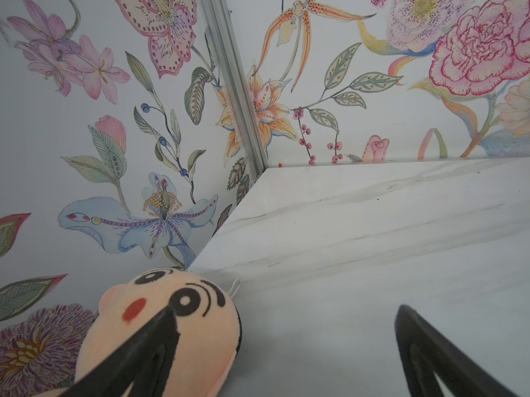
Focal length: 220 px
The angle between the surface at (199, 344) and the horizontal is 48 degrees.
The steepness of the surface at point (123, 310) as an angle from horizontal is 5 degrees.
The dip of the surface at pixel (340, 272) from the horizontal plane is 0 degrees.
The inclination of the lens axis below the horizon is 30 degrees.
